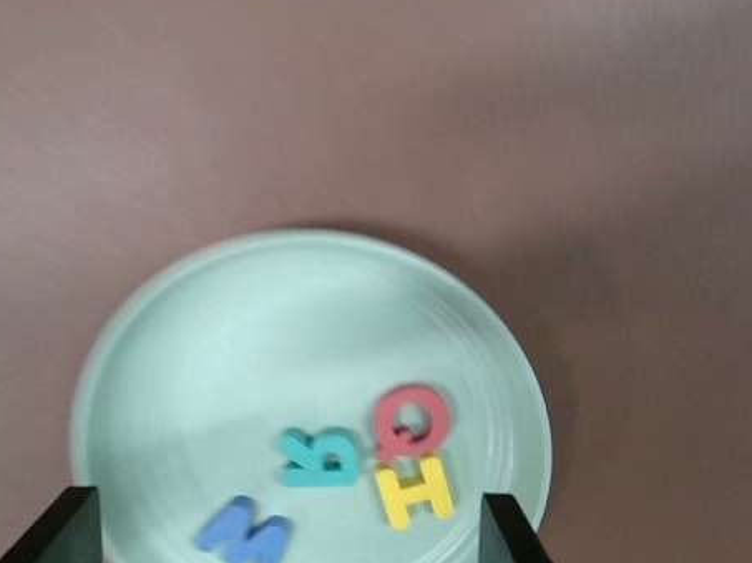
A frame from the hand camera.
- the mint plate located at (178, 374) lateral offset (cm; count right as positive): -5.8
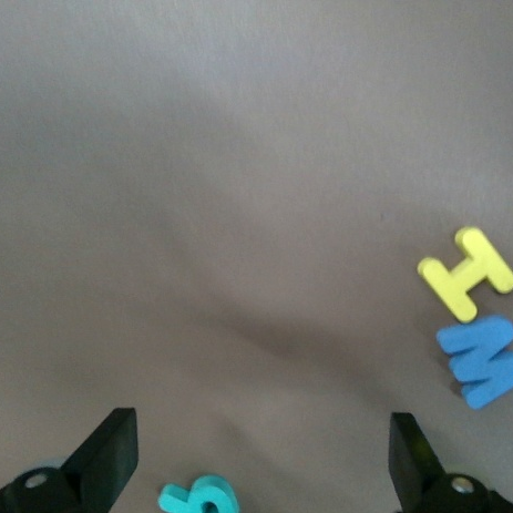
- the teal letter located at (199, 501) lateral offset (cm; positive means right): -3.4
